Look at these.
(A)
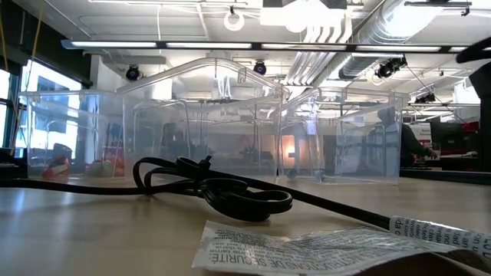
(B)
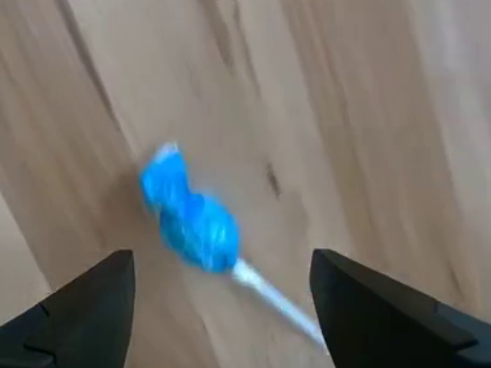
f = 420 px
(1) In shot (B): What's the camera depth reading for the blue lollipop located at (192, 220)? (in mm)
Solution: 117
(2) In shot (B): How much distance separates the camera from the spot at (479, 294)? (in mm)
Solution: 145
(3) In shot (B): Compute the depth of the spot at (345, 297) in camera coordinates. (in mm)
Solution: 89
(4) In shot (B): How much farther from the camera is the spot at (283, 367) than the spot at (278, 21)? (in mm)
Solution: 30
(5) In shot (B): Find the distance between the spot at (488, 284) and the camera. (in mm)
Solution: 145
